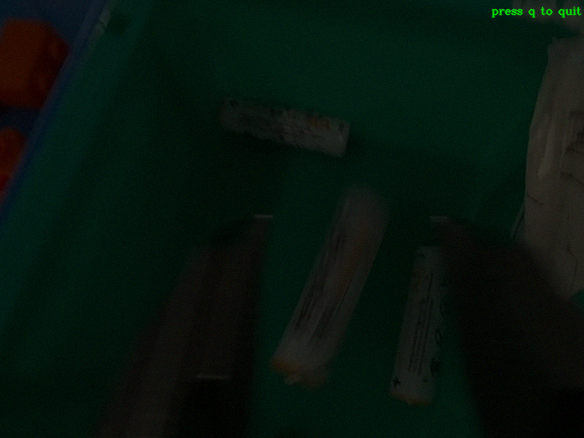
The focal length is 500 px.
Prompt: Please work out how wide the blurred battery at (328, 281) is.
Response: 1.8cm or so.

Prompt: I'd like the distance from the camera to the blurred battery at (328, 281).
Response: Roughly 16.2cm.

